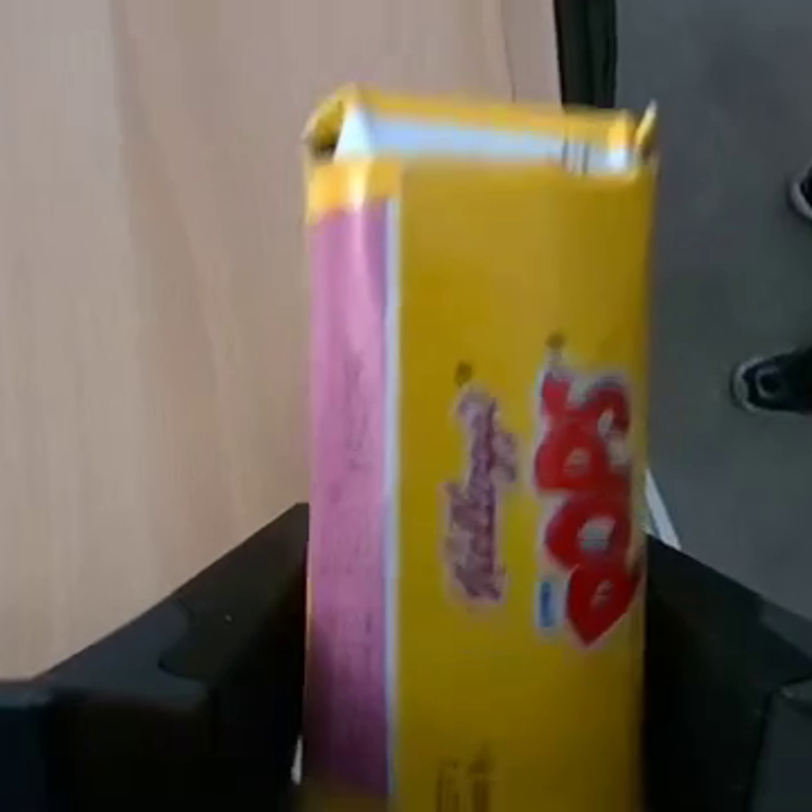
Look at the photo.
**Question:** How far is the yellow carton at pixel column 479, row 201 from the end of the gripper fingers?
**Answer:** My estimate: 56 mm.

